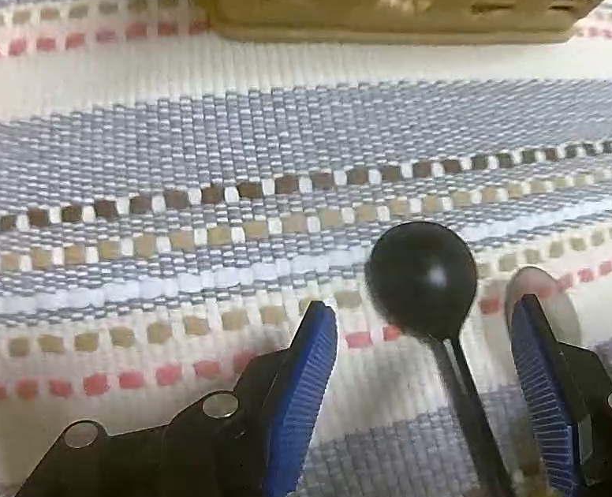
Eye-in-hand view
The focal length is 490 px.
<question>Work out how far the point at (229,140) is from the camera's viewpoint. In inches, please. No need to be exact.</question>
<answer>7 in.</answer>
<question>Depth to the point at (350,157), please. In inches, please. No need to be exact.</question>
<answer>7 in.</answer>
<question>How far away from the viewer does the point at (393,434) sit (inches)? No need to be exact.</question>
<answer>6 in.</answer>
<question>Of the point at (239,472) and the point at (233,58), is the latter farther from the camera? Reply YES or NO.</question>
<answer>YES.</answer>
